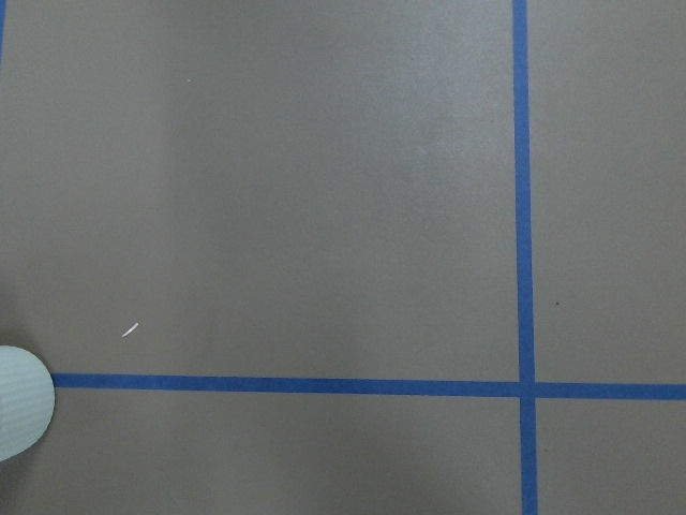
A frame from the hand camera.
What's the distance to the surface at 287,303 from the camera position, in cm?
Approximately 34.6 centimetres
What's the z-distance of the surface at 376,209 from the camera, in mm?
Approximately 347 millimetres
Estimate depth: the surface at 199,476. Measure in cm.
Approximately 33.9 centimetres
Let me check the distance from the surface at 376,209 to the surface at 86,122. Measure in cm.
Approximately 22.8 centimetres
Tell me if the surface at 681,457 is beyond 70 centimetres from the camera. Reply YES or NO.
NO
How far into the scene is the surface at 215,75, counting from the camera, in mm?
Approximately 366 millimetres
